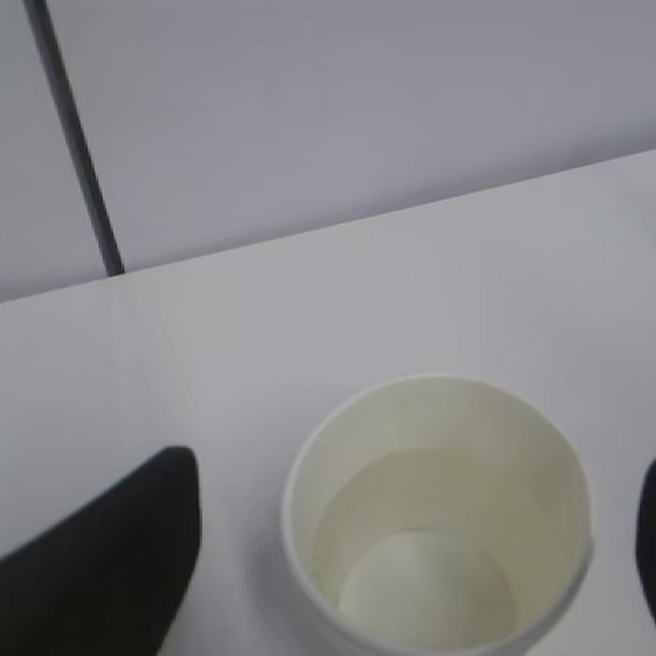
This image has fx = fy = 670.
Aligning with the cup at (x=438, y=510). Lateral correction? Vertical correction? Right 5mm; down 69mm.
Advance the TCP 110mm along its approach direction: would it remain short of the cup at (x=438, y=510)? No.
